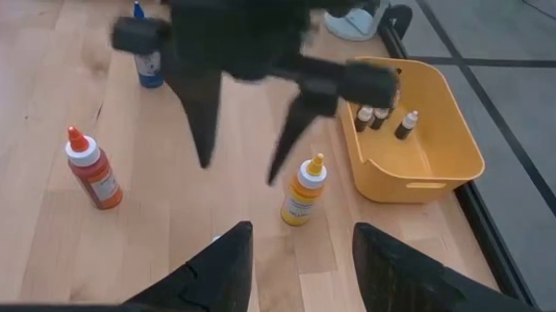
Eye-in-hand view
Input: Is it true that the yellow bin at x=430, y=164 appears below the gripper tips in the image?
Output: No.
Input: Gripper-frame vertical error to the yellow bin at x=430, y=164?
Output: The up/down move of the end effector in its own frame that lines it up with the yellow bin at x=430, y=164 is 8.6 cm down.
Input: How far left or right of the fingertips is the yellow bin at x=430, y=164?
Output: Just about 21.5 cm right.
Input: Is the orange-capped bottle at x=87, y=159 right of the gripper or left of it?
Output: Left.
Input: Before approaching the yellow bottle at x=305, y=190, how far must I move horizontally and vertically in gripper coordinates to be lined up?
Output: Move the gripper 2.4 cm right and 7.1 cm down.
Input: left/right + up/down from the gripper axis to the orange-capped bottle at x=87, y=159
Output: Go 18.3 cm left and 3.3 cm down.
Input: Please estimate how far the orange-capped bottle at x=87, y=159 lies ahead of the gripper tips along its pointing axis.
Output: That'd be 20.7 cm.
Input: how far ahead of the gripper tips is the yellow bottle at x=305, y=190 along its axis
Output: 22.4 cm more.
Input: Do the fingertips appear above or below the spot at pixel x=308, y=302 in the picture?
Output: In the picture, the fingertips are above the spot at pixel x=308, y=302.
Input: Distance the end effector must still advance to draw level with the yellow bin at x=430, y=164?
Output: 36.2 cm more.
